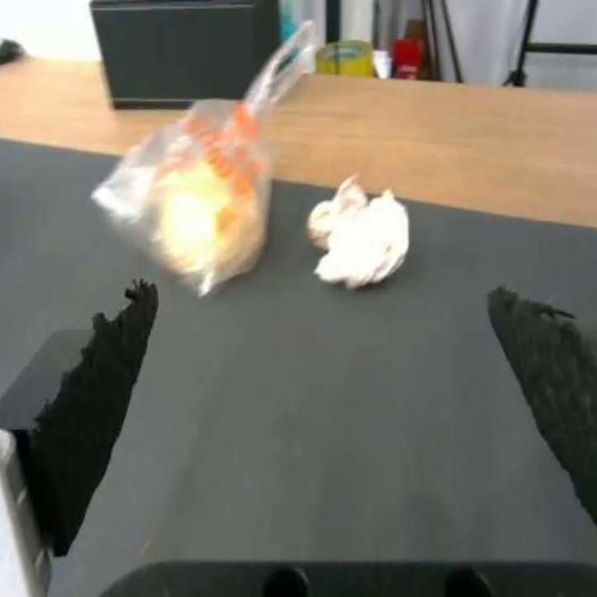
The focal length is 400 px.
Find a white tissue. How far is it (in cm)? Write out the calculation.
Position in the image: (363, 233)
Edges: (311, 239), (408, 223)
Size in the image = √((408 - 311)² + (239 - 223)²) = 98 px
Actual size ≈ 6.9 cm
Distance = focal length · actual size / size in the image = 400 · 6.9 / 98 = 28.2 cm
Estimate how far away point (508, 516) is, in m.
0.181
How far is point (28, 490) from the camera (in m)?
0.072
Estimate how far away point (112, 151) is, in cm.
43.4
